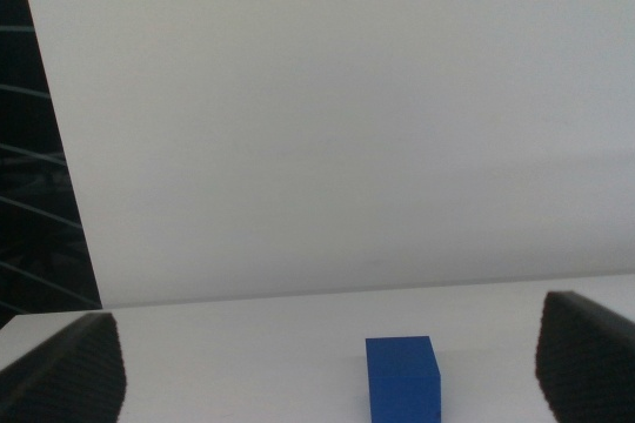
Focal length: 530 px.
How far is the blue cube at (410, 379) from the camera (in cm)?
35.6
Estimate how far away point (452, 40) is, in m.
0.541
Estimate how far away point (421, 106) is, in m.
0.564
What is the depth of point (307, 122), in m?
0.571
